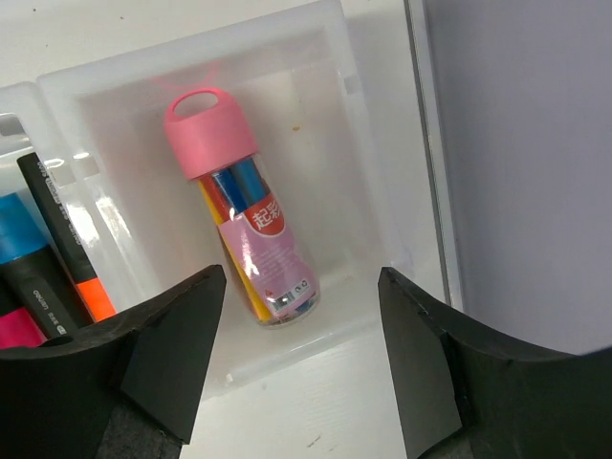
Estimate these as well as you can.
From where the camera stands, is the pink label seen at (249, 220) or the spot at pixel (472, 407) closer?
spot at pixel (472, 407)
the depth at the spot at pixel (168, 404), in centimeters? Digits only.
9.6
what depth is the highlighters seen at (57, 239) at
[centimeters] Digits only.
20.1
